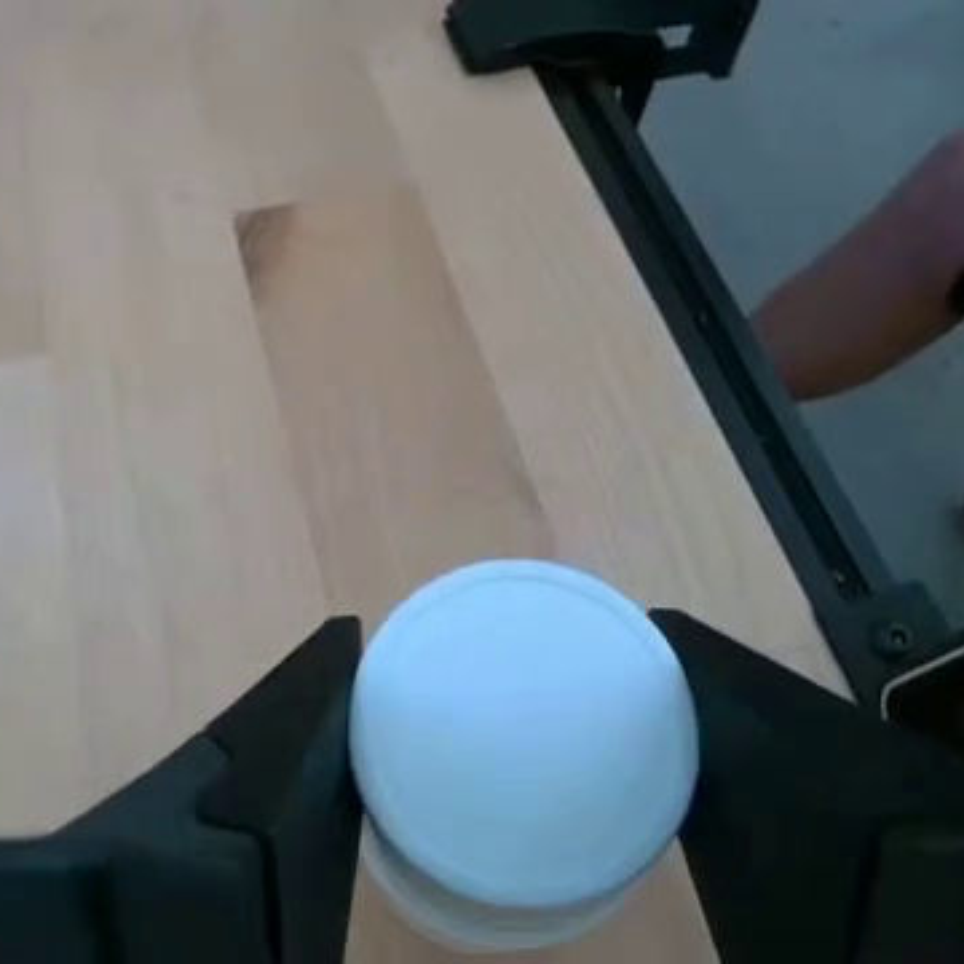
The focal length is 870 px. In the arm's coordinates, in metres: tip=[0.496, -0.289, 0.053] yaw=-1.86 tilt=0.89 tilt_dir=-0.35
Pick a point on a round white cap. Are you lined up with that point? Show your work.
Round white cap: at (389, 724)
Spot straight below the gripper: (497, 641)
Offset right in the picture: about -0.014 m
Offset up in the picture: about -0.016 m
Picture right, in the arm's axes = (cos(yaw), sin(yaw)) = (cos(-1.86), sin(-1.86)) = (-0.285, -0.958)
Picture up, in the arm's axes = (-sin(yaw), cos(yaw)) = (0.958, -0.285)
Move = offset right * picture right + offset up * picture up = -0.014 * (-0.285, -0.958) + (-0.016) * (0.958, -0.285) = (-0.011, 0.018) m
Goal = tip + move = (0.496, -0.289) + (-0.011, 0.018) = (0.485, -0.271) m
Length of the move = sqrt((-0.011)^2 + 0.018^2) = 0.021 m
Lined up (within 0.02 m)? 0.021 >= 0.02, so no
